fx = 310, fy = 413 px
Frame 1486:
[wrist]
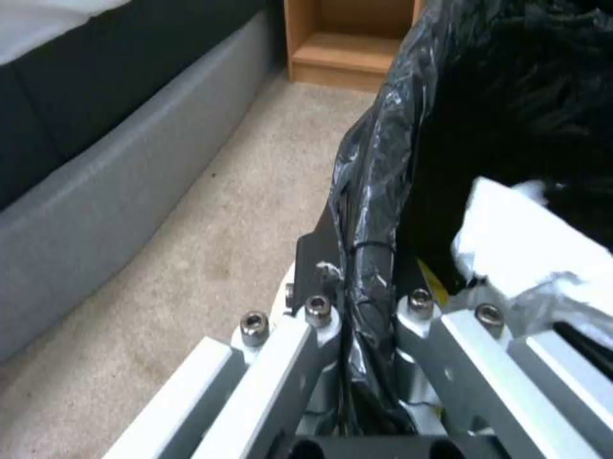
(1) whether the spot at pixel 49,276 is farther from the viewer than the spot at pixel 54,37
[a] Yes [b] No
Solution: [a] Yes
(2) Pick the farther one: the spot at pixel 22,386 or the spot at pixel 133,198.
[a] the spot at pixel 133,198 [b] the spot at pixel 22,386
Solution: [a] the spot at pixel 133,198
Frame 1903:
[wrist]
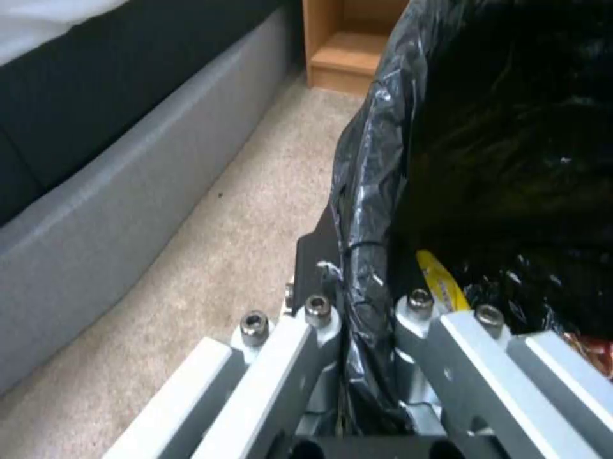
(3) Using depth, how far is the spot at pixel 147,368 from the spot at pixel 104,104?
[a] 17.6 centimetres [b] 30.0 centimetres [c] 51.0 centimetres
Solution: [b] 30.0 centimetres
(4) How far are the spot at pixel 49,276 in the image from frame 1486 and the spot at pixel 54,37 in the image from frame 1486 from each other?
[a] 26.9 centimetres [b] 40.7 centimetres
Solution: [a] 26.9 centimetres
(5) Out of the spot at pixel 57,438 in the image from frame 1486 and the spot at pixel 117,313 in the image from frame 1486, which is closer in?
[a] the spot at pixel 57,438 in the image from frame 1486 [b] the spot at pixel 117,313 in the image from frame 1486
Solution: [a] the spot at pixel 57,438 in the image from frame 1486
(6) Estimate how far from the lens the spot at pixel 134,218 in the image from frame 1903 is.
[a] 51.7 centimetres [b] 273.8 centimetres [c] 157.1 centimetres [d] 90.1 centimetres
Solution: [a] 51.7 centimetres
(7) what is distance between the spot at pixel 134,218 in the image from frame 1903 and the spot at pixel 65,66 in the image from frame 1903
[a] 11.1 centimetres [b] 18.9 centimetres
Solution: [b] 18.9 centimetres
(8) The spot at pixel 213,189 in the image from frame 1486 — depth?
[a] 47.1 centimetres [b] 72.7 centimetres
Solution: [b] 72.7 centimetres
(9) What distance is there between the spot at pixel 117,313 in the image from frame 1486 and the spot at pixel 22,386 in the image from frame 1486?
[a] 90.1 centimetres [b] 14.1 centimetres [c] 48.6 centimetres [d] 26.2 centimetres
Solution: [b] 14.1 centimetres
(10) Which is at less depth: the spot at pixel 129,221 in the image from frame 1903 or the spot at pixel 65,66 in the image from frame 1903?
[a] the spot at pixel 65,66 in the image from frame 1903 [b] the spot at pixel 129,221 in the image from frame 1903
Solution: [a] the spot at pixel 65,66 in the image from frame 1903
